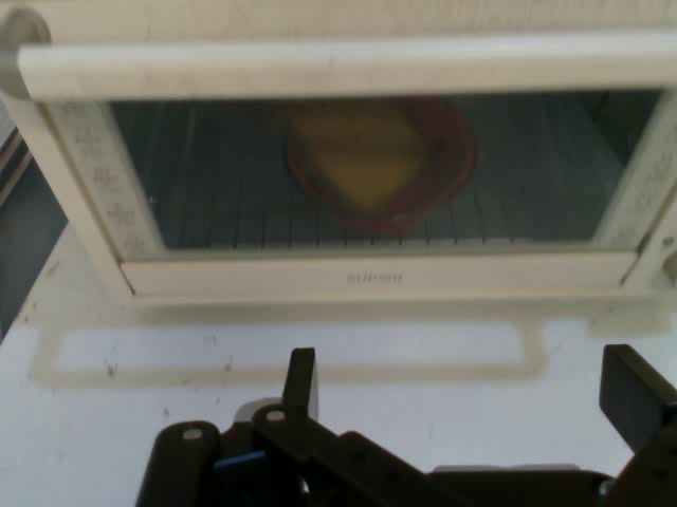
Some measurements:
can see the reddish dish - YES
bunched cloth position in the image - not found
